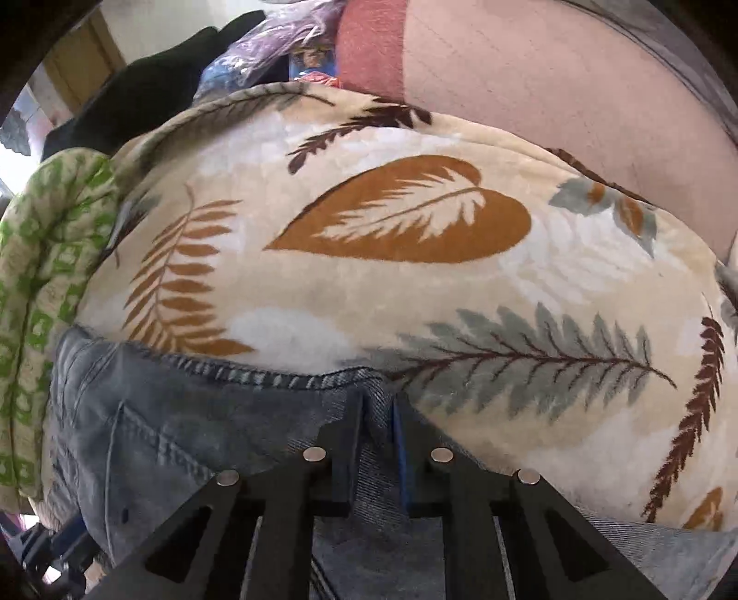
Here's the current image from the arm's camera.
- Report the depth value at the blanket @ column 415, row 286.
- 15.1 cm
- How far does the spot at column 522, row 407 lie from the point of view of this shot?
- 12.0 cm
- For this image, determine the depth of the spot at column 254, row 289.
- 16.3 cm
- Q: distance between the spot at column 449, row 459 and the blanket @ column 415, row 286?
- 9.8 cm
- What is the direct line distance between the spot at column 370, row 534 and the spot at column 522, row 407?
- 9.0 cm
- Compare the depth of the spot at column 449, row 459 and the spot at column 467, row 187; which is closer to the camera?
- the spot at column 449, row 459
- Distance from the spot at column 467, row 187 to the spot at column 232, row 239?
- 17.3 cm
- How much distance separates the camera from the spot at column 232, row 239?
- 18.2 cm
